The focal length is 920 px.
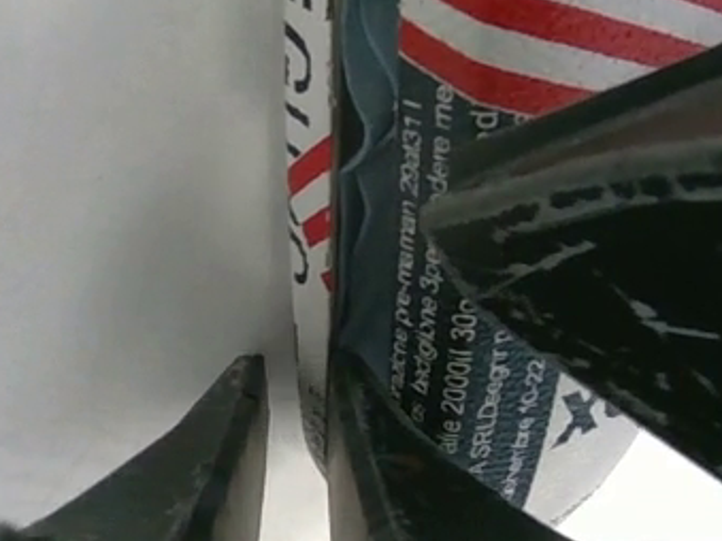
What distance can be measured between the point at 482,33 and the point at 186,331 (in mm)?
65

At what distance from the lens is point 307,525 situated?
0.602 ft

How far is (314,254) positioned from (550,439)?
0.179 ft

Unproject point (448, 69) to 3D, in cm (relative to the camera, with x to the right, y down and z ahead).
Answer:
(1.1, -2.5, 11.7)

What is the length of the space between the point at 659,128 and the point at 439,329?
0.200 ft

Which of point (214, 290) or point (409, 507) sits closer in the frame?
point (409, 507)

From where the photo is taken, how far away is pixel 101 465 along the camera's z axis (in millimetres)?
144

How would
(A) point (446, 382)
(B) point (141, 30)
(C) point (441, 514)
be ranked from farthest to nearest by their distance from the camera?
1. (A) point (446, 382)
2. (B) point (141, 30)
3. (C) point (441, 514)

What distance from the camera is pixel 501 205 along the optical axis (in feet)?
0.303

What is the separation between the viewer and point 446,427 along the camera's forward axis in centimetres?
14.3

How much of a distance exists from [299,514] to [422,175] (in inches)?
3.38

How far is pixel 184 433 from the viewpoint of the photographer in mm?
106

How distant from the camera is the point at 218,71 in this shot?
128 millimetres

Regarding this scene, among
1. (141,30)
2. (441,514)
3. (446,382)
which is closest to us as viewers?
(441,514)

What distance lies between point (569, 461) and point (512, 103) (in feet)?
0.227

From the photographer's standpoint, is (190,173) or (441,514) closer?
(441,514)

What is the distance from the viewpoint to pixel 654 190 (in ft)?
0.247

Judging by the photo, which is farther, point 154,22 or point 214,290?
point 214,290

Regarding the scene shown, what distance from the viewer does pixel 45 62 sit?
4.39 inches

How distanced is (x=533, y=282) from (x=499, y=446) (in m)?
0.056

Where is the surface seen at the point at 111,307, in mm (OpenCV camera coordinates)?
(-37, 6, 133)

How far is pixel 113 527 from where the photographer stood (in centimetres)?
7.8

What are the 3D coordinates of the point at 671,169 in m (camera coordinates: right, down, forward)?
(0.024, -0.008, 0.073)
